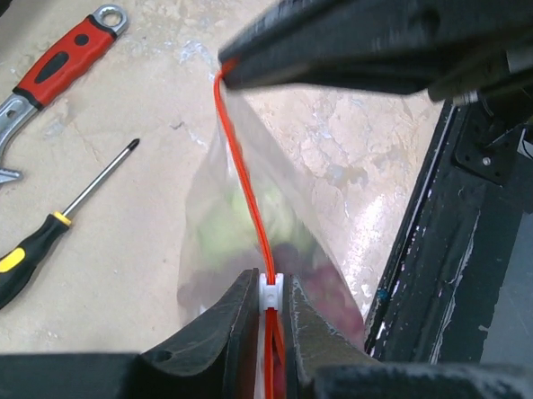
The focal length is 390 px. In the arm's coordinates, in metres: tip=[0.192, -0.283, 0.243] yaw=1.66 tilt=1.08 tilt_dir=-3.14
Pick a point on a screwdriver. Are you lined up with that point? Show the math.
Screwdriver: pixel (2, 281)
Going straight down, the gripper lands at: (244, 297)
Error right in the image ≈ -0.198 m
Error up in the image ≈ 0.009 m
Image right, in the arm's axes = (cos(yaw), sin(yaw)) = (cos(1.66), sin(1.66)) = (-0.089, 0.996)
Image up, in the arm's axes = (-sin(yaw), cos(yaw)) = (-0.996, -0.089)
Move = error right × image right + error up × image up = -0.198 × (-0.089, 0.996) + 0.009 × (-0.996, -0.089) = (0.009, -0.198) m
New position = tip + move = (0.192, -0.283) + (0.009, -0.198) = (0.201, -0.481) m
Length of the move = √(0.009² + (-0.198)²) = 0.198 m
Lined up (within 0.02 m)? 0.198 ≥ 0.02, so no
